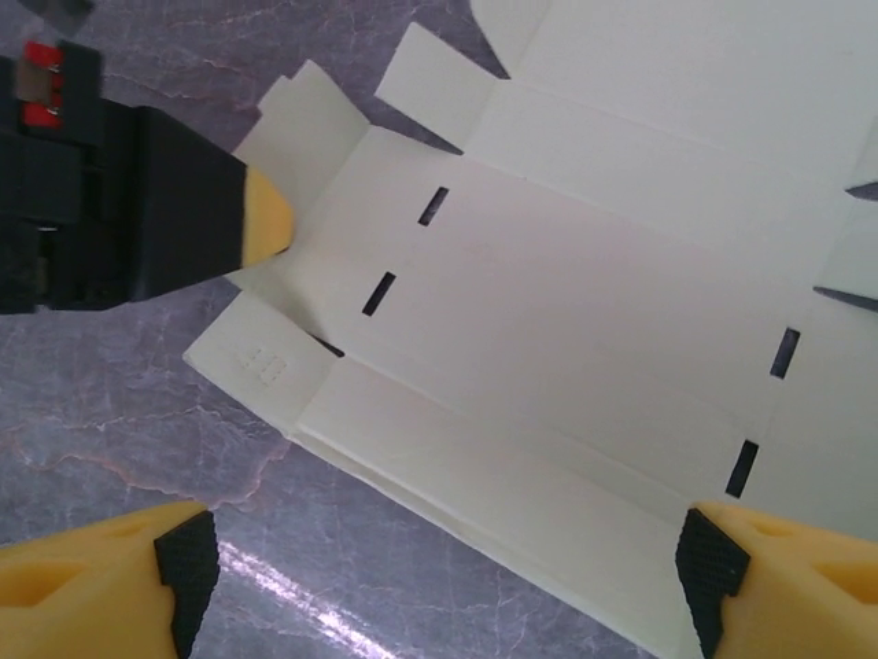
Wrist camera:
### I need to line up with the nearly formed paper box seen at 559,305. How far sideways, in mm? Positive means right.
+44

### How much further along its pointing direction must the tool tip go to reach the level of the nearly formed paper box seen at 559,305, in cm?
12.1

